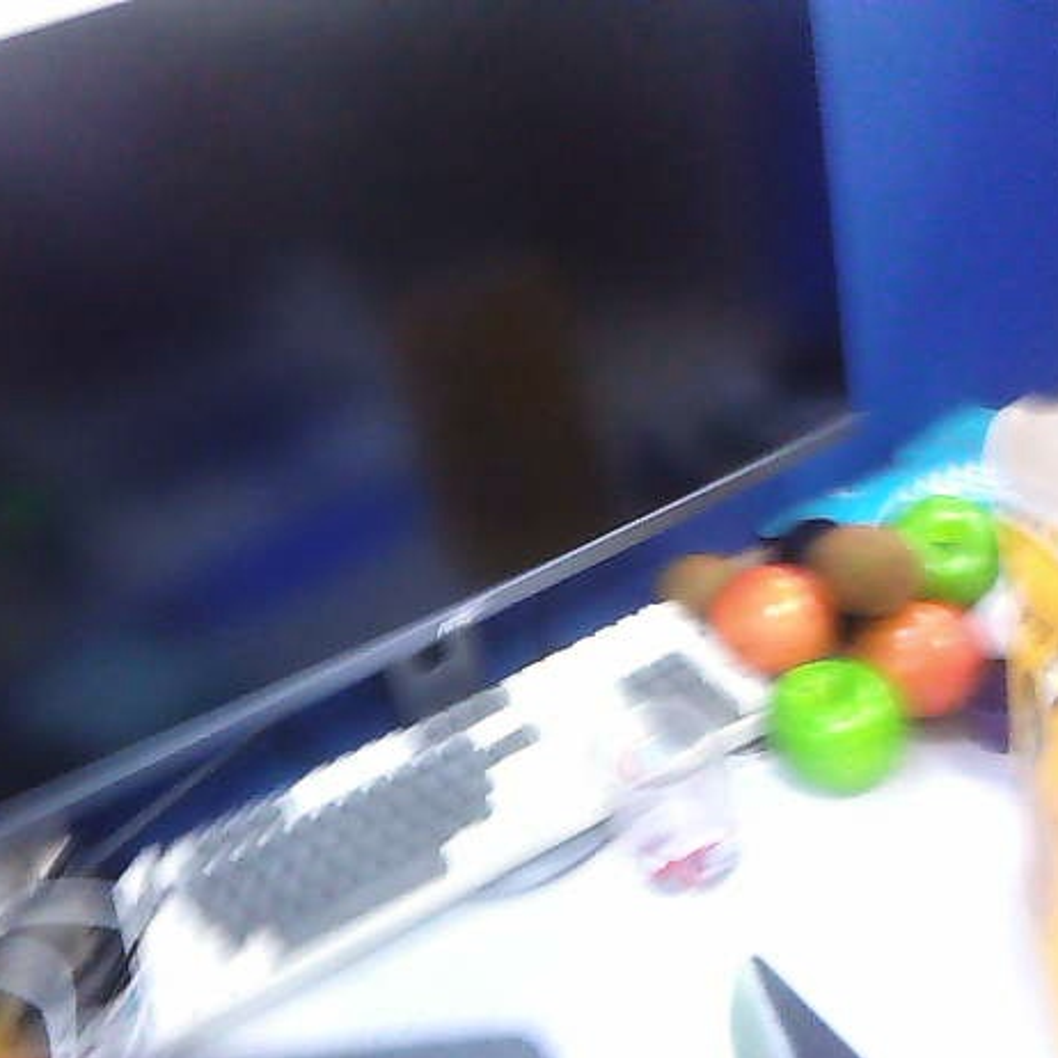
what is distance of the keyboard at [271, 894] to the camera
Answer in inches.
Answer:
25.6 inches
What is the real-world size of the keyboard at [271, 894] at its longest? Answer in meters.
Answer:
0.429 meters
